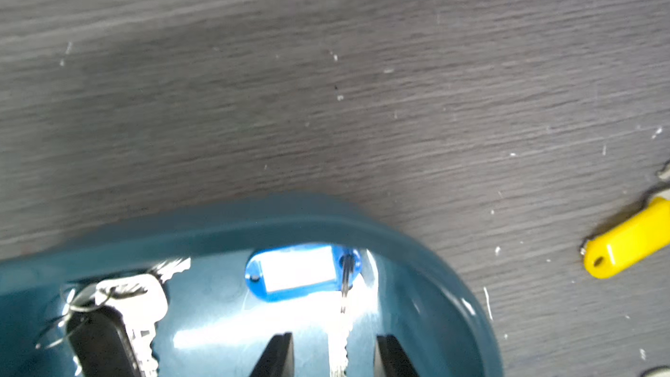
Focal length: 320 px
The left/right gap between the gripper fingers and the yellow tag measures 131 mm right.
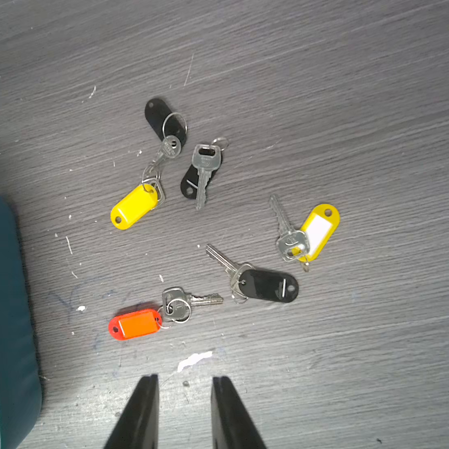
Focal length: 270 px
The left/right gap between the gripper fingers and the yellow tag located at (140, 200) measures 49 mm left.
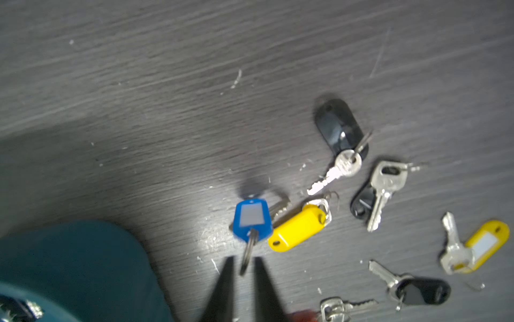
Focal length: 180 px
The left/right gap between the gripper fingers and the yellow tag located at (306, 224) measures 40 mm right.
